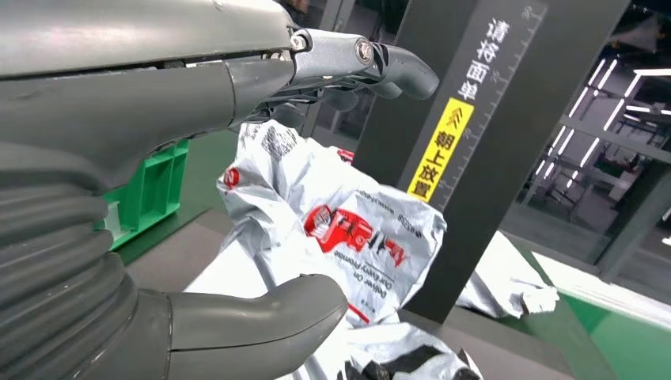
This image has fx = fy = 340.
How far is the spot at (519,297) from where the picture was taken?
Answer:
426 mm
